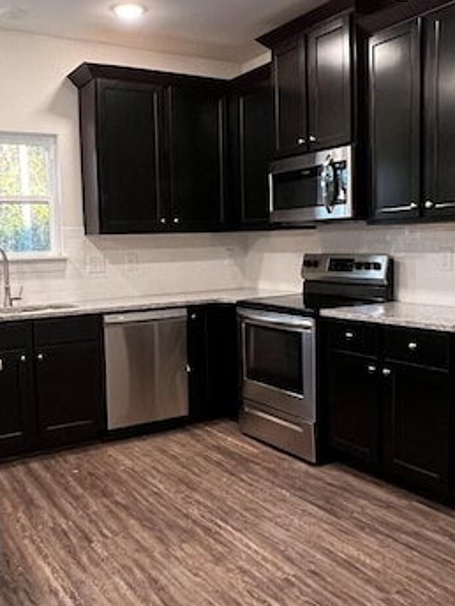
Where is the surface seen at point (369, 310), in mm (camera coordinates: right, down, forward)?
(772, 39, 3487)

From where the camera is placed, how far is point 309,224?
416cm

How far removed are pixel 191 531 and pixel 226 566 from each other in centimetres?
34

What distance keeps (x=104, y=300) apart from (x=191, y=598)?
2613 millimetres

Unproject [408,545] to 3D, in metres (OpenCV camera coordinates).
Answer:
(0.76, 1.03, 2.71)

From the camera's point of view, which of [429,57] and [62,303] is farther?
[62,303]

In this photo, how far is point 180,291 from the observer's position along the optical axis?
497cm

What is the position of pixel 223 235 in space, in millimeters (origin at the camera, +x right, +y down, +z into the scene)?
(-54, -576, 5211)

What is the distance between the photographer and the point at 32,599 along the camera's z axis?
2303 mm

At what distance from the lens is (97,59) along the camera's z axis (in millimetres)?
4539

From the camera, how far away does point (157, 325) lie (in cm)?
421

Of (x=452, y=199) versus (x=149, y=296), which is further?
(x=149, y=296)

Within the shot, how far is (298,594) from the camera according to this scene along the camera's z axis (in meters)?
2.34

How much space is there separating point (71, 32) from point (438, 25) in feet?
8.08

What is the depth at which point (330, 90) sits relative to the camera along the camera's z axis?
374cm

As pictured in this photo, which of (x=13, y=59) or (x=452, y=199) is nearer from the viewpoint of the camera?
(x=452, y=199)

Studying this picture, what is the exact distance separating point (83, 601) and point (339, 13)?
3.29 metres

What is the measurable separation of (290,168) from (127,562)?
2591mm

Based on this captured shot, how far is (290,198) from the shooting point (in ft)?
13.6

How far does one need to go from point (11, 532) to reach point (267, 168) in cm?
289

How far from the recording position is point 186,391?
4399mm
